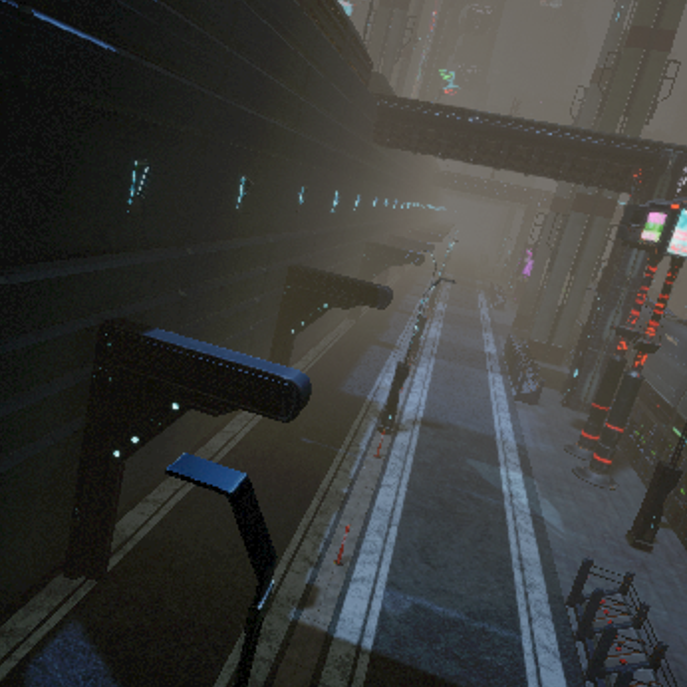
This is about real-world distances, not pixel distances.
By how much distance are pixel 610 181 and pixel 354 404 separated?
15.3 meters

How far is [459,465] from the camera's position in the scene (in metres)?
21.5

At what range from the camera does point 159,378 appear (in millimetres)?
10101

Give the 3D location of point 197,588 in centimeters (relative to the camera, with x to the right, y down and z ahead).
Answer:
(-285, 472, 1198)

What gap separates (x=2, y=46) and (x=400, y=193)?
47.5m

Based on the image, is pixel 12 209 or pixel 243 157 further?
pixel 243 157

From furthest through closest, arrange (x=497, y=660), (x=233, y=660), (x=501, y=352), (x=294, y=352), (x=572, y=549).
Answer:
(x=501, y=352) > (x=294, y=352) > (x=572, y=549) > (x=497, y=660) > (x=233, y=660)

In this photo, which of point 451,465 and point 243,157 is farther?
point 451,465

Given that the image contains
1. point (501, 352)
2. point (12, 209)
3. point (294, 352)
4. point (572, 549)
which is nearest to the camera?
point (12, 209)

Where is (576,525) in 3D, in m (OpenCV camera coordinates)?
(6.52, 5.21, 19.45)

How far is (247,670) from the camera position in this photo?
16.8 feet

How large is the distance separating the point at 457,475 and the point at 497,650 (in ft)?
26.3

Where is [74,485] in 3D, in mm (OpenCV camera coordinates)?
(-5001, 2635, 11192)

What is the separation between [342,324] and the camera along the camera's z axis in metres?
38.3

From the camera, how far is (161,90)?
10.1 m

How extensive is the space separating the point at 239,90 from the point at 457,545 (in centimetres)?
1196

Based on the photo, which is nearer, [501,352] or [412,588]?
[412,588]

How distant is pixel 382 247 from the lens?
3891 centimetres

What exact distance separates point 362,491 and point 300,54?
1198 centimetres

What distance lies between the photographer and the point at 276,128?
1647cm

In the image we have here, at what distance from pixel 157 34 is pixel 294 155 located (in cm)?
944

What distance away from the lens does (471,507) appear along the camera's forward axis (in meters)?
18.7

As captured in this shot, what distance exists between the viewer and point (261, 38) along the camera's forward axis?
13729mm
